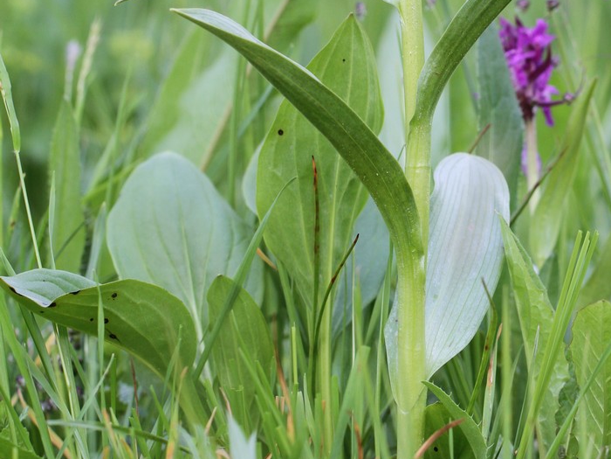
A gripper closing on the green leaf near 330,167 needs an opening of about 2.5 cm.
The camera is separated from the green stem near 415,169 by 35.0 cm.
